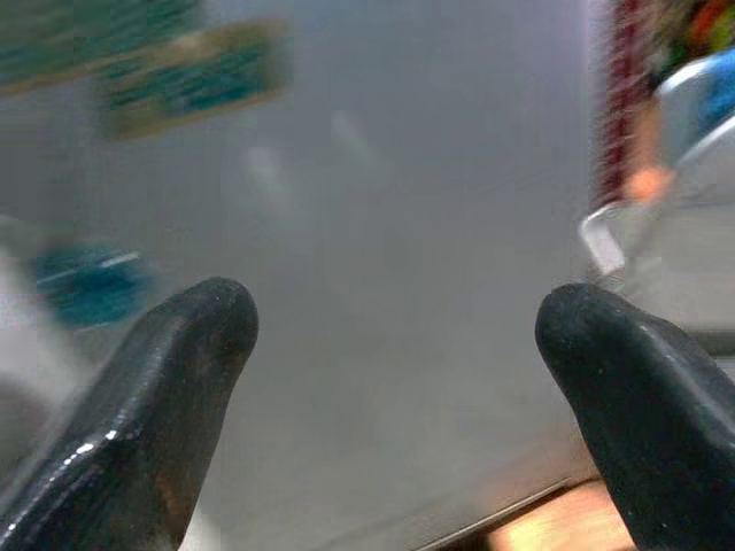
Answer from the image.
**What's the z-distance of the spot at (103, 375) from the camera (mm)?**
Estimated at 62 millimetres.

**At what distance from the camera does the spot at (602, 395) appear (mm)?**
Around 79 millimetres.

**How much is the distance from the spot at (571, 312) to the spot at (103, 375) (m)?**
It comes to 0.082 metres.

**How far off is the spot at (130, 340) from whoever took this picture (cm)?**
About 6.9 centimetres from the camera.

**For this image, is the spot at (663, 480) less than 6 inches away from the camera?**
Yes.

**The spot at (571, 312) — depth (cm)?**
The depth is 9.3 centimetres.

